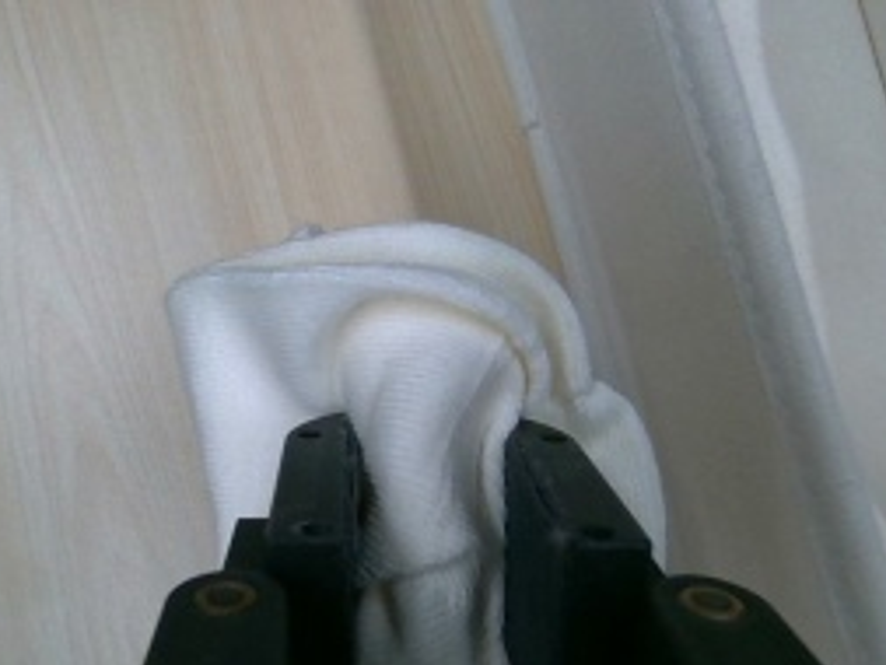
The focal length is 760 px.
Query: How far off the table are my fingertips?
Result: 0.12m
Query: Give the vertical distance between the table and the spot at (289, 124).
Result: 0.00m
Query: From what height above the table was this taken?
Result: 0.23m
